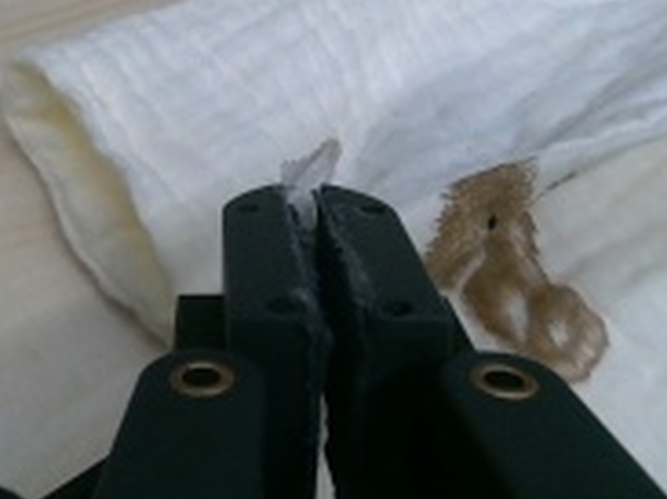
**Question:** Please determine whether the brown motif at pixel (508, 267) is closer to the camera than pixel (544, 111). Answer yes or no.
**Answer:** Yes

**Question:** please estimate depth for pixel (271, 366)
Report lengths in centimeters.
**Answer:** 8.0 centimetres

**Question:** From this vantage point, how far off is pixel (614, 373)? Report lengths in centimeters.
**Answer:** 16.5 centimetres

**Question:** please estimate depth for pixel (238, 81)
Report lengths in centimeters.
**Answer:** 17.0 centimetres

